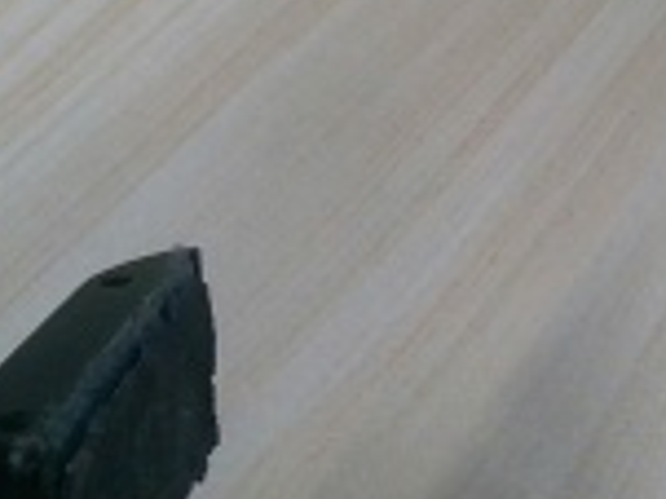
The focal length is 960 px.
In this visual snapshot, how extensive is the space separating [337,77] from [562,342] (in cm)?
6.3

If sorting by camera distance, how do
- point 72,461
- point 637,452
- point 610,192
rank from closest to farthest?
point 72,461
point 637,452
point 610,192

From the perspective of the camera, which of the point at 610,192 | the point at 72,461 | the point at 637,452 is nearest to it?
the point at 72,461

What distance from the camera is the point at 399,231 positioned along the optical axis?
16.2 centimetres

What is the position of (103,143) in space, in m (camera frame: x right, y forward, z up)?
(-0.037, 0.164, 0.018)

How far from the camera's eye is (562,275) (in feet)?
0.528

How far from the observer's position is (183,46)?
17.5cm

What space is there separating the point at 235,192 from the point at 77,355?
86 millimetres

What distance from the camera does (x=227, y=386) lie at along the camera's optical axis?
0.481 feet

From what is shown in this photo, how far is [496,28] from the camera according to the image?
0.608ft

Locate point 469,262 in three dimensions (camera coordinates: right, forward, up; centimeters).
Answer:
(2.3, 16.0, -0.2)

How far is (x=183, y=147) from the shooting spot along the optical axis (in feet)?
0.543

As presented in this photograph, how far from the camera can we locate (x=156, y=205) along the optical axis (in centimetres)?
16.0

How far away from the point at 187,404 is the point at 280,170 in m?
0.078

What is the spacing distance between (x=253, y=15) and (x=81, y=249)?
5.6 centimetres

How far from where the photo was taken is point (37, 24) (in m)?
0.174

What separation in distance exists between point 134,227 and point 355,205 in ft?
0.118

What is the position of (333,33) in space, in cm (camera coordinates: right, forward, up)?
(0.0, 18.0, 4.0)

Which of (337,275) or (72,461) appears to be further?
(337,275)

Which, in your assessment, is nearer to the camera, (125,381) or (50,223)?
(125,381)

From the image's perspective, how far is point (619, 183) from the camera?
0.171m

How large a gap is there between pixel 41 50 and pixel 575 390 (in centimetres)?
10.7
